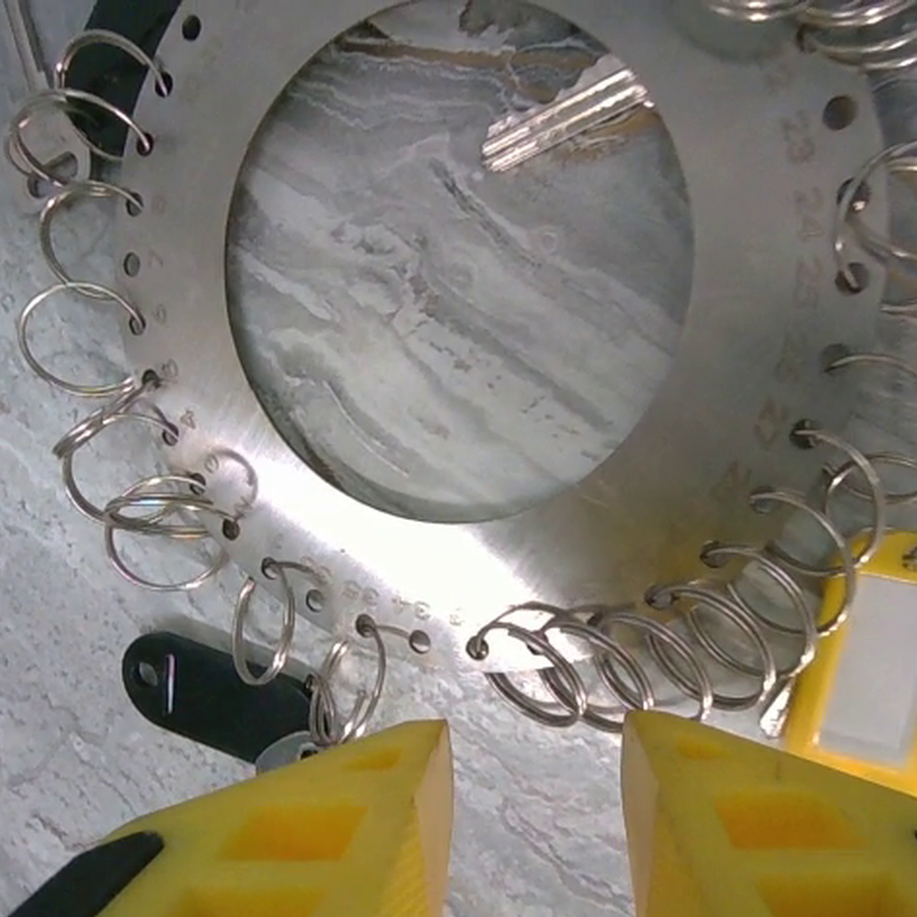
Taking the yellow tag as reference, the silver key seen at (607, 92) appears on the left side in the photo.
The vertical direction in the image that takes the gripper away from the silver key is down.
The answer for where the silver key is vertically in the image relative to the yellow tag is up.
